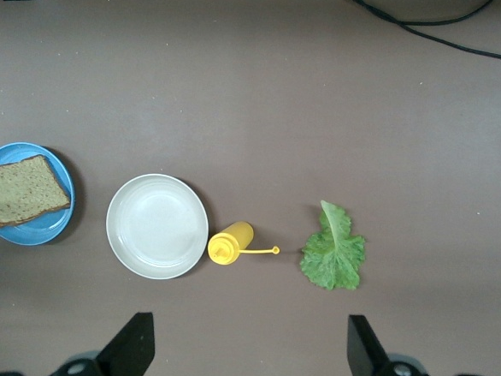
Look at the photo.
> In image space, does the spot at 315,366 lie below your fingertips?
Yes.
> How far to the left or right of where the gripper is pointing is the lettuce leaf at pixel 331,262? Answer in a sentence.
Relative to the jaws, the side-to-side position of the lettuce leaf at pixel 331,262 is 0.115 meters to the right.
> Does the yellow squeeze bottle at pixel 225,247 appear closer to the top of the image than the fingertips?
Yes.
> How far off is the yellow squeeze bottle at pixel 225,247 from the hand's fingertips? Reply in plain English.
Distance from the fingertips to the yellow squeeze bottle at pixel 225,247: 0.317 meters.
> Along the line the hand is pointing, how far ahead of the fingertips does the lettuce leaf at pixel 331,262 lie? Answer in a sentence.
Measured along the approach axis, the fingertips are short of the lettuce leaf at pixel 331,262 by 0.424 meters.
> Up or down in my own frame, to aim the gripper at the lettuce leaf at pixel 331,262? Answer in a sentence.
To aim directly at the lettuce leaf at pixel 331,262, the end effector must shift, in its own frame, down.
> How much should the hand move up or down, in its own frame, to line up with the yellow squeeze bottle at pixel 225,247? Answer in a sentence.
The up/down move of the end effector in its own frame that lines it up with the yellow squeeze bottle at pixel 225,247 is 0.041 meters down.
